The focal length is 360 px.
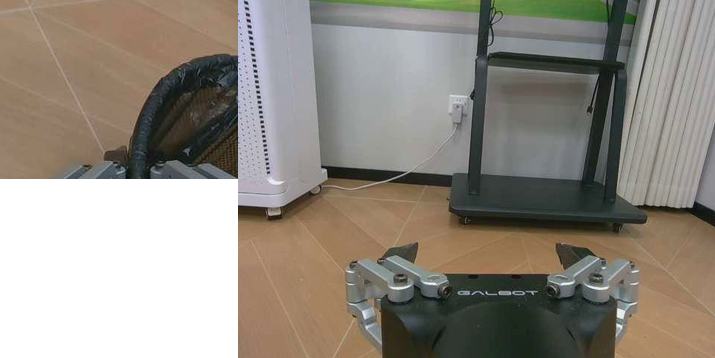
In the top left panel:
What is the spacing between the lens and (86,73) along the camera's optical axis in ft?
1.744

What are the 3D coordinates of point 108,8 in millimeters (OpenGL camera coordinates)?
(-19, 144, -627)

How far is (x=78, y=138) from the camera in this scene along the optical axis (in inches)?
18.47

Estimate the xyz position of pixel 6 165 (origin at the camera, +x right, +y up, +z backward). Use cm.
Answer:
(-13.1, -8.9, -41.5)

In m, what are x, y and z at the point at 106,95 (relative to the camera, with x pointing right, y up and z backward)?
(-0.018, -0.008, -0.523)

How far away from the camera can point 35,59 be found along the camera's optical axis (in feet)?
1.675

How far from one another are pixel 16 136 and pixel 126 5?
12.99 inches

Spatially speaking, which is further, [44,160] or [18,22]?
[18,22]

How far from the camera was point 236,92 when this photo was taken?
24.7 cm

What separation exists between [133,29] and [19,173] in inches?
12.66

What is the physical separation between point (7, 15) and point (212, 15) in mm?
417

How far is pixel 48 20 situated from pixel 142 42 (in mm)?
165

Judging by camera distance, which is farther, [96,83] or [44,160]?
[96,83]

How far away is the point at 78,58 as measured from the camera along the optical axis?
542 mm

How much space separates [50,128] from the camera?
46.0 cm

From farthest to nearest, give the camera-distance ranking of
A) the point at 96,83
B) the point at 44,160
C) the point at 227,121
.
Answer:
the point at 96,83 → the point at 44,160 → the point at 227,121

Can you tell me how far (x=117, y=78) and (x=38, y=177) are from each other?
19.9 cm

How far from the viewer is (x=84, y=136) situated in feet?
1.556

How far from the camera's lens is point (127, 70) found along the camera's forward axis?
0.565m

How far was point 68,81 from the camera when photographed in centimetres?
51.1

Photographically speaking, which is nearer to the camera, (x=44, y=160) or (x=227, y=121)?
(x=227, y=121)

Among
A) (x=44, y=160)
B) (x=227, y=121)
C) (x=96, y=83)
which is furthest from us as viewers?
(x=96, y=83)
